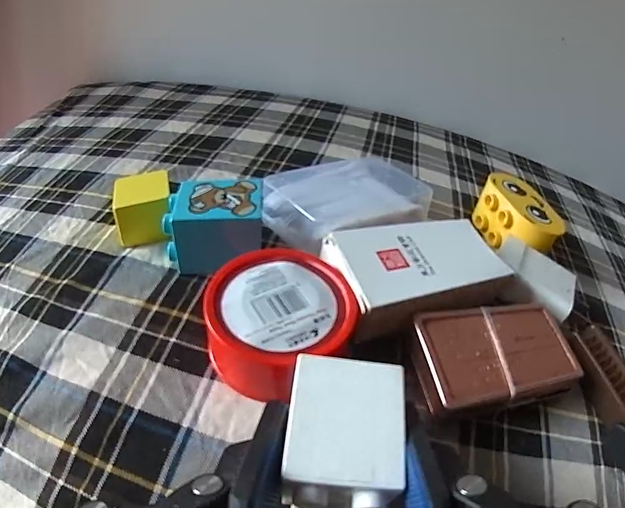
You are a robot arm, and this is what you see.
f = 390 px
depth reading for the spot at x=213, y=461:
10.9 centimeters
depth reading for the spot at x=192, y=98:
34.5 centimeters
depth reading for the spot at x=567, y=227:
25.5 centimeters
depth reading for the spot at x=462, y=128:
35.1 centimeters
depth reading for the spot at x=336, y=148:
28.3 centimeters
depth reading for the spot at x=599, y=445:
11.9 centimeters
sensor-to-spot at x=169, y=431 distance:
11.4 centimeters
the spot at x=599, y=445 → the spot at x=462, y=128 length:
31.4 centimeters
